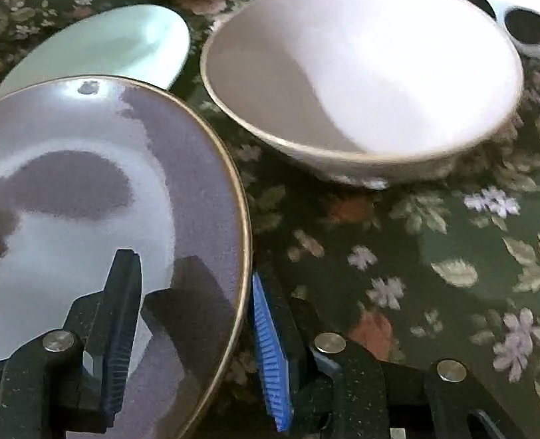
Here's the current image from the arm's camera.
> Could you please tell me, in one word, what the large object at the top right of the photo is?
Bowl
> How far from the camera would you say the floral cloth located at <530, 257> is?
159mm.
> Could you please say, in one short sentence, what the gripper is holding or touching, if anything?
The gripper's fingers are on either side of the gold-edged plate's rim, but it isn't clear whether they are gripping it.
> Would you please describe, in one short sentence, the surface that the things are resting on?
They are resting on a dark surface with a floral pattern.
